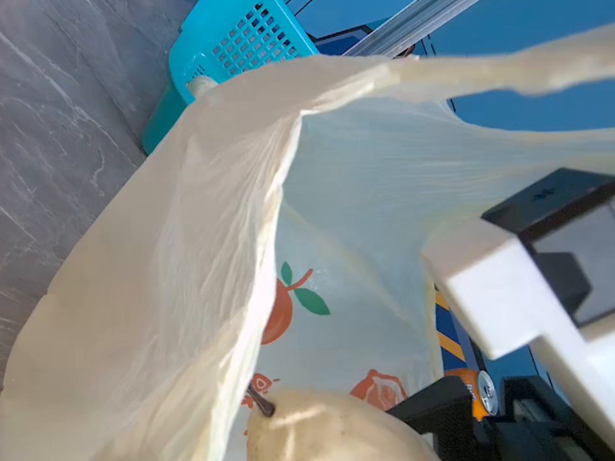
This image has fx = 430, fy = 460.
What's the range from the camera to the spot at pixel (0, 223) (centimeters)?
Roughly 28.1cm.

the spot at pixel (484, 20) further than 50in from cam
No.

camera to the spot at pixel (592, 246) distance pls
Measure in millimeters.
Roughly 134mm.

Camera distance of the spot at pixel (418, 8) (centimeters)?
Roughly 85.1cm.

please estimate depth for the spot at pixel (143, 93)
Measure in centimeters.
Roughly 45.7cm.

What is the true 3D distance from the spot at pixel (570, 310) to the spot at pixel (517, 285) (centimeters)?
Roughly 1.5cm.

